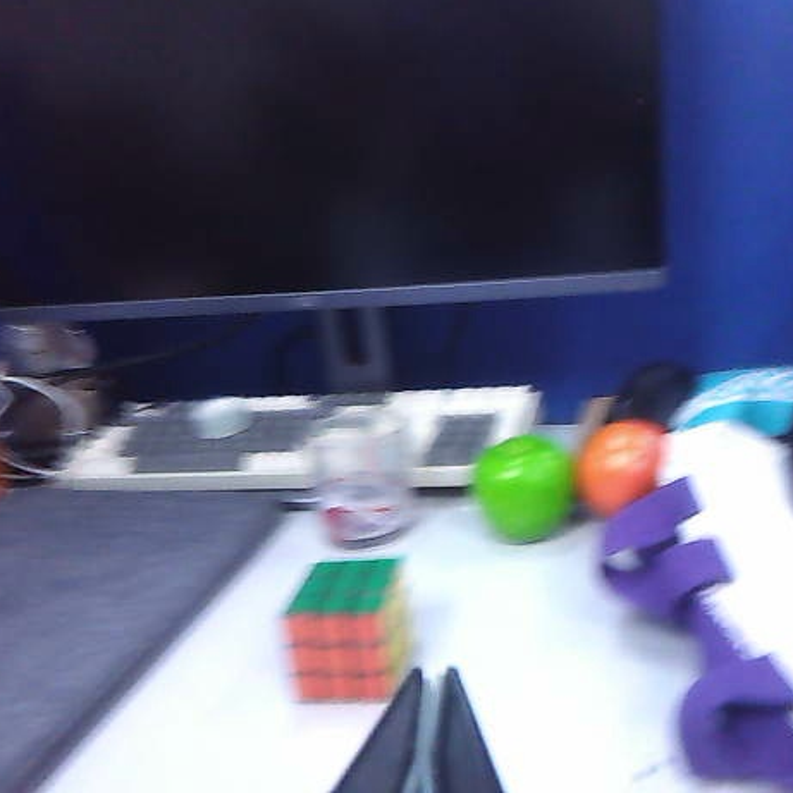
How wide do my fingers need to spread to hold the cube? 6.9cm.
What's the depth of the cube in this frame? 43.1cm.
